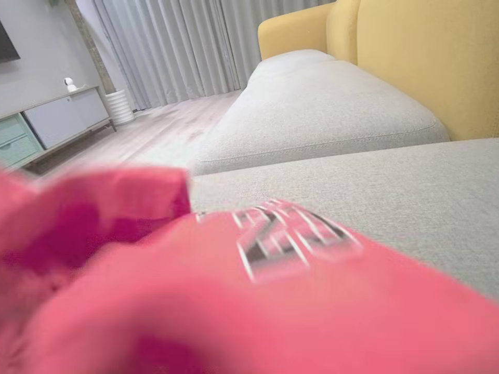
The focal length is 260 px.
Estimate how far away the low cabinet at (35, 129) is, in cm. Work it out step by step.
Actual size ≈ 36.4 cm
Opposite edges: (27, 108), (45, 155)
Size in the image = sqrt((45 - 27)^2 + (155 - 108)^2) = 50 px
Depth = focal length * actual size / size in the image = 260 * 36.4 / 50 = 189.3 cm
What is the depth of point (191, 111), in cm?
287.1
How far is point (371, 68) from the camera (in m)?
1.06
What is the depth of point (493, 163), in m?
0.27
